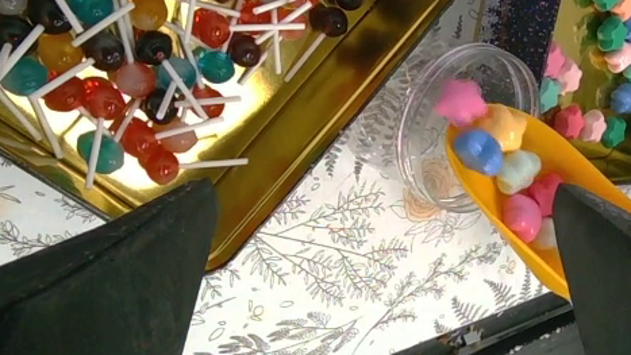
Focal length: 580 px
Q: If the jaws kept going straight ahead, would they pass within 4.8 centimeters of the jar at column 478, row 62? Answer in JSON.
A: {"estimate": false}
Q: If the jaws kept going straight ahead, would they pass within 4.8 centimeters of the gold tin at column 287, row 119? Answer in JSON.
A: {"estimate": false}
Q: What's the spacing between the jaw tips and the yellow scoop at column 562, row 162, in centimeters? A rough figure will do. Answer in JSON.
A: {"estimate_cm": 15}
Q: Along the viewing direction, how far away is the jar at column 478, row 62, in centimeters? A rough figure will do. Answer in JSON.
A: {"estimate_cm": 30}
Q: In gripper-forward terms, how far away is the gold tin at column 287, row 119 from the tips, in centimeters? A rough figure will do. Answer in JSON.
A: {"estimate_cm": 9}
